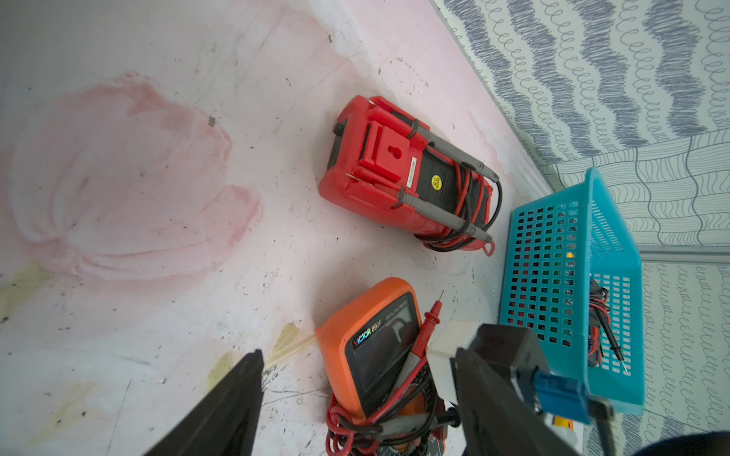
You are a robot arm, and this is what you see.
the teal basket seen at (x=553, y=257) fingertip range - 34.0 centimetres
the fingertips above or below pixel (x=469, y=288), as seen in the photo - Below
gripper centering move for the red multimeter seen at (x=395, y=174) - Right: 2.6 centimetres and up: 3.0 centimetres
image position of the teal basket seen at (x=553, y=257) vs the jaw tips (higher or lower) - Higher
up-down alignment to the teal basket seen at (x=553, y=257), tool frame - Down: 9.9 centimetres
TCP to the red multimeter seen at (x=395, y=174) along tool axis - 12.5 centimetres
